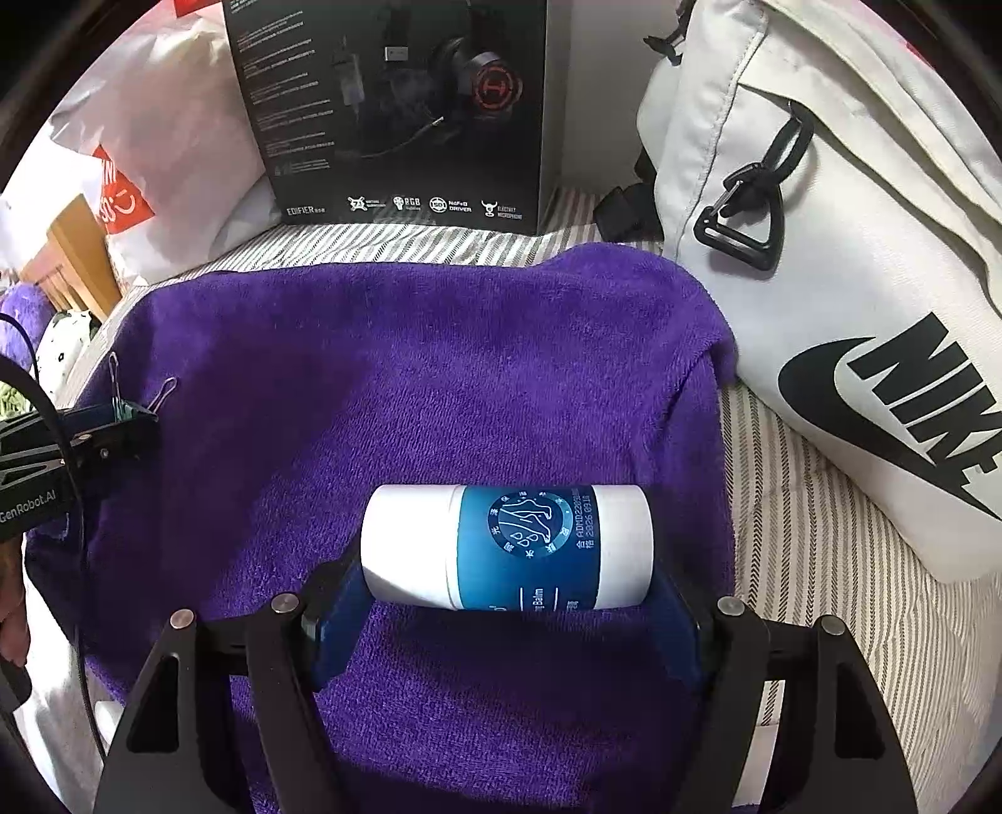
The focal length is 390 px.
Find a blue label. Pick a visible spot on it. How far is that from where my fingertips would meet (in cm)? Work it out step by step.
Where the fingertips would meet: pixel (512, 532), depth ~ 12.9 cm
Blue label: pixel (526, 549), depth ~ 8.7 cm
Forward = object depth - fingertip depth = 8.7 - 12.9 = -4.2 cm
Right of the fingertips ~ 0.3 cm
Down from the fingertips ~ -0.8 cm
Straight-line distance = sqrt(forward**2 + right**2 + down**2) = sqrt((-4.2)**2 + 0.3**2 + (-0.8)**2) = 4.3 cm
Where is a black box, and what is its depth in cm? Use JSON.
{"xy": [398, 111], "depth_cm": 16.0}
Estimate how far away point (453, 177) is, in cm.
19.7
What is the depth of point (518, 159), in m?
0.180
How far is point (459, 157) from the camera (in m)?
0.185
